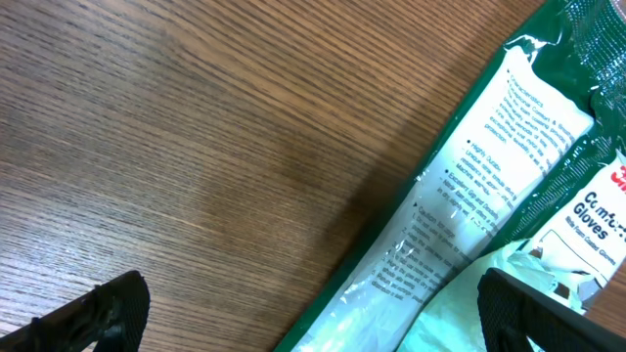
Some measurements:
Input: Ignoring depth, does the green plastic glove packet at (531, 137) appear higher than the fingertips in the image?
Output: yes
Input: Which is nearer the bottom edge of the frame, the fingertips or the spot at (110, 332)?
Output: the spot at (110, 332)
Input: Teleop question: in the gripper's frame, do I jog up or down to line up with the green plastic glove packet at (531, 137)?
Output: up
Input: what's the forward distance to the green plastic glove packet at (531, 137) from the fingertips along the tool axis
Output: about 0.063 meters
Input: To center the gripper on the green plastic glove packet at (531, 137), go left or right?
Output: right
